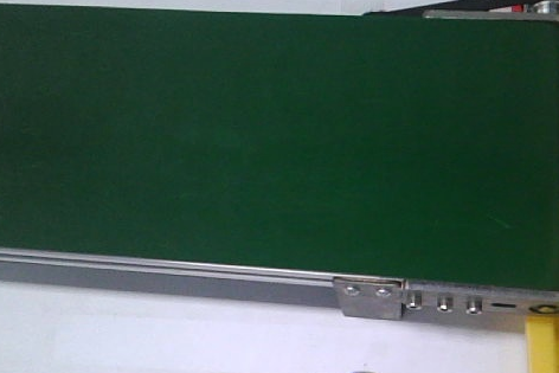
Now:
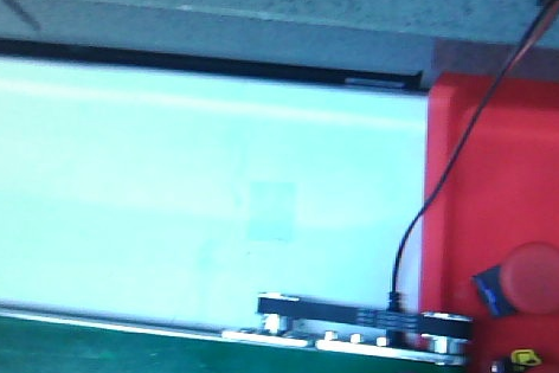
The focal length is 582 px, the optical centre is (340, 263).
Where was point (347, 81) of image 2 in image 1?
out of view
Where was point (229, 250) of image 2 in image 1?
hidden
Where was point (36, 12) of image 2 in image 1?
out of view
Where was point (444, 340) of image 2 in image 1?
[548, 2]
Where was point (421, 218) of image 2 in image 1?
out of view
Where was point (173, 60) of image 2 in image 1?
out of view
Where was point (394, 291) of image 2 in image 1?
hidden
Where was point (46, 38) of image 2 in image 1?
out of view
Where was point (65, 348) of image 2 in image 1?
[193, 30]
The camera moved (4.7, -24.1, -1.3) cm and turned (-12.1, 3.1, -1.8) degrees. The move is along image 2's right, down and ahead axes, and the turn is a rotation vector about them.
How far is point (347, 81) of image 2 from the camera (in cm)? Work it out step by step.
Same point in image 1: out of view, so can't triangulate
Depth ≈ 38.8 cm
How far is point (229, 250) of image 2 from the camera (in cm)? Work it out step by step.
Same point in image 1: hidden, so can't triangulate
Depth ≈ 37.5 cm
